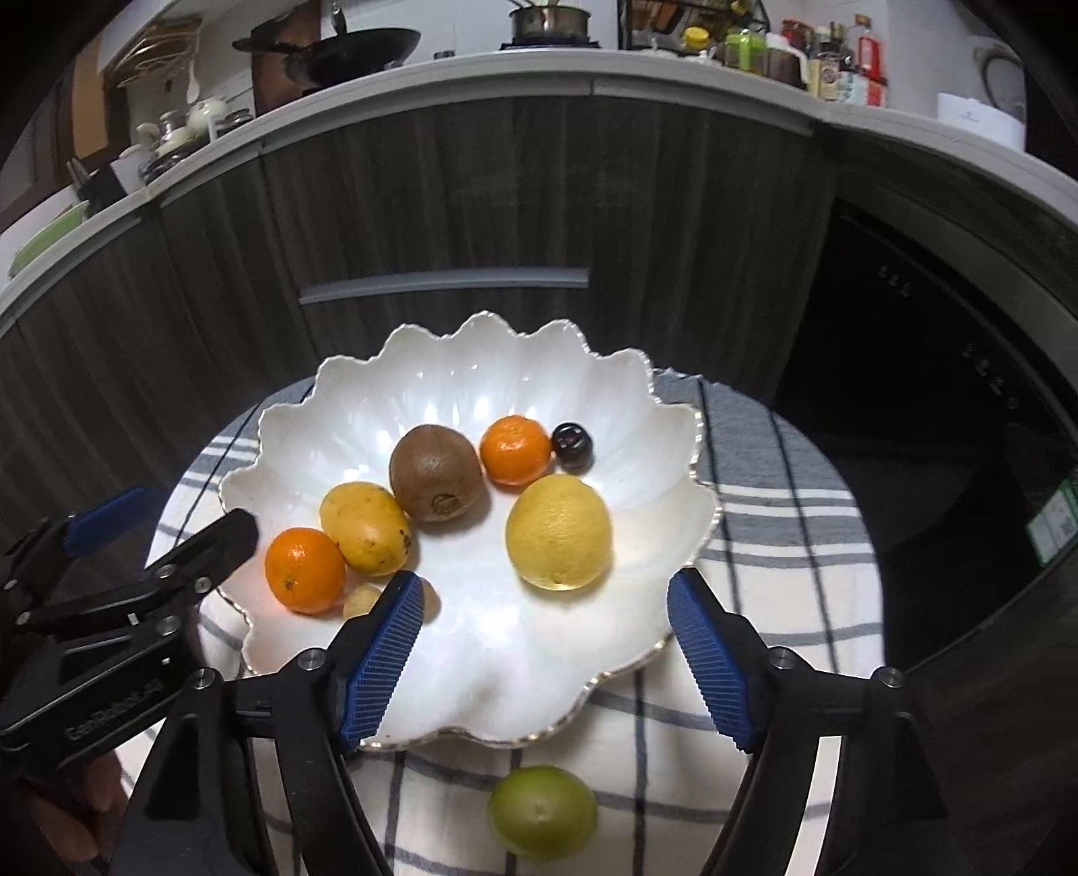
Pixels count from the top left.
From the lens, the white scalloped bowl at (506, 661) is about 0.193 m away.
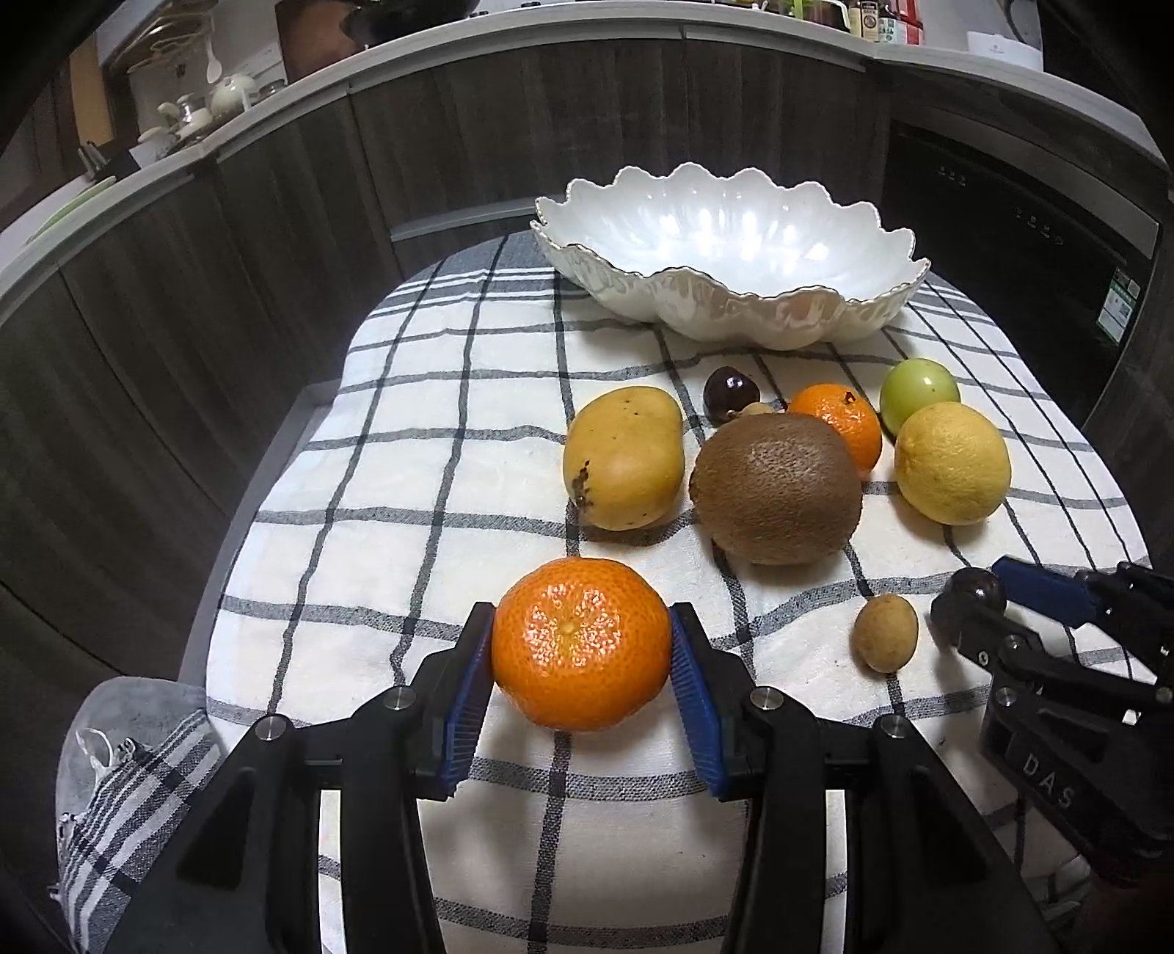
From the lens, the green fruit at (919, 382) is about 0.172 m away.
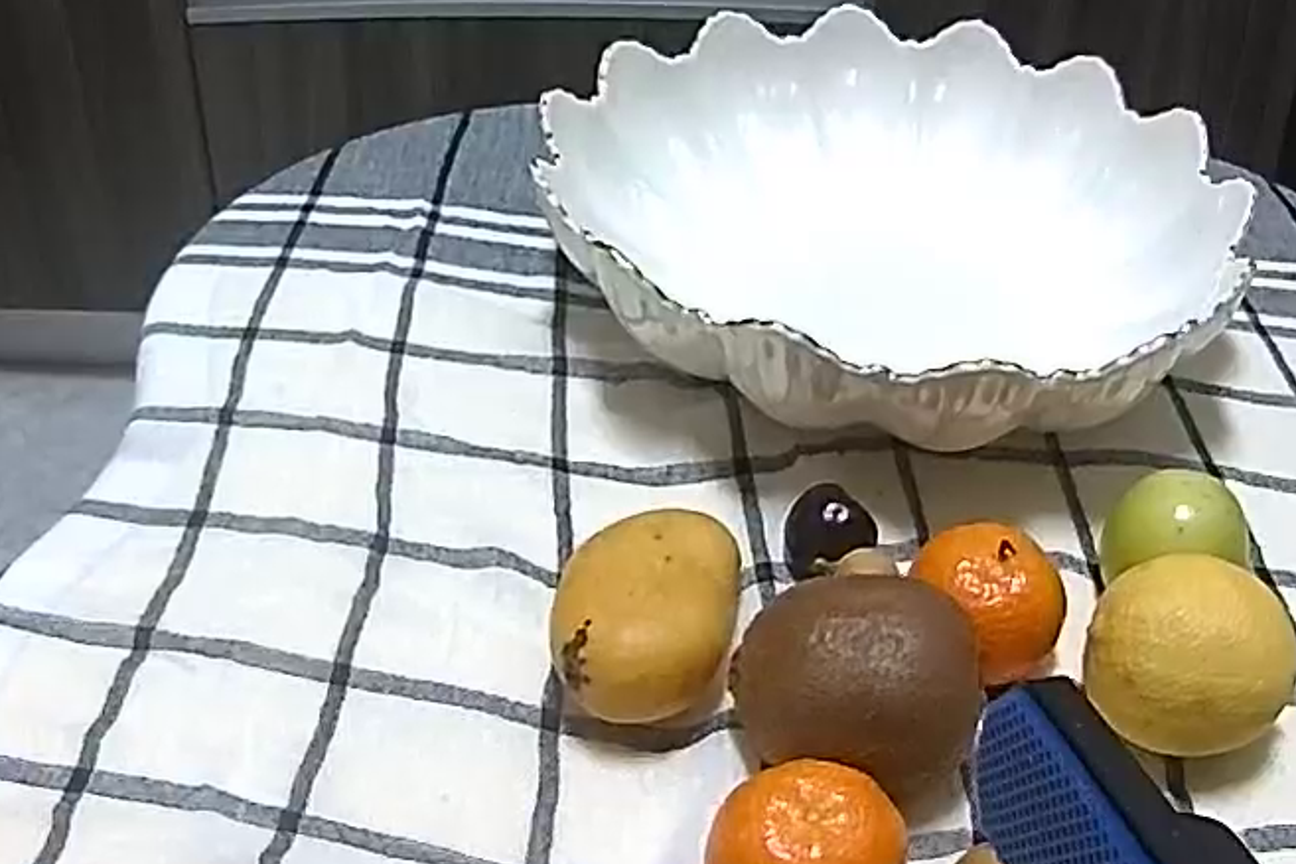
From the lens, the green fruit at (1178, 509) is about 0.308 m away.
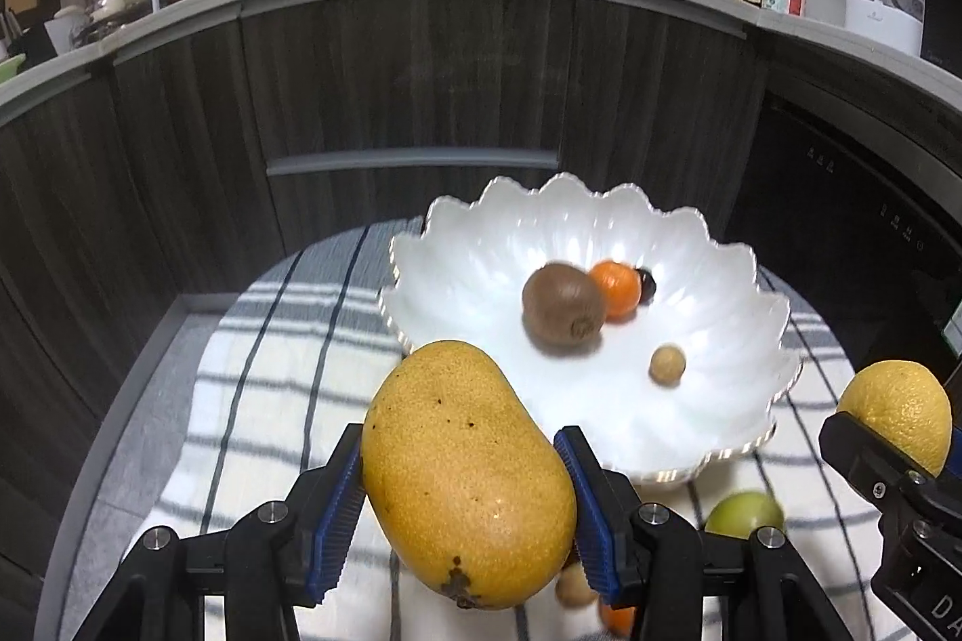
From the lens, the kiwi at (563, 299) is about 0.266 m away.
